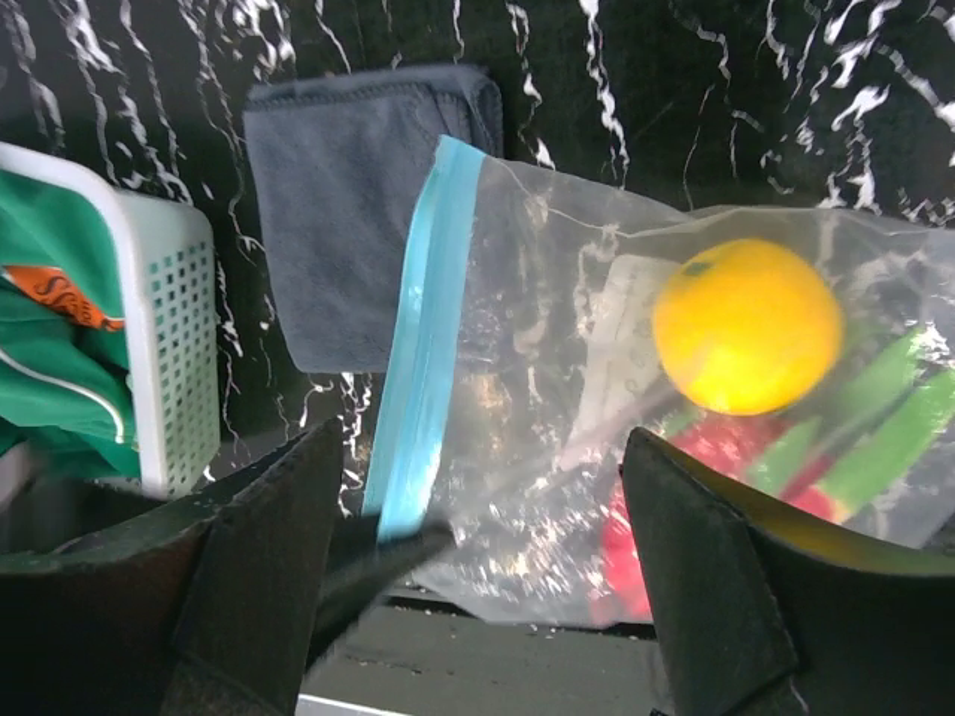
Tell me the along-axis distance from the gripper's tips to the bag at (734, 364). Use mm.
75 mm.
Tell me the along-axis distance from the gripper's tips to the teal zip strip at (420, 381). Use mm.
37 mm.
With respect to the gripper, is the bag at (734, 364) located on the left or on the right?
Right.
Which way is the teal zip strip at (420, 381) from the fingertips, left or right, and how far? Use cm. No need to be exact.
Left by 2 cm.
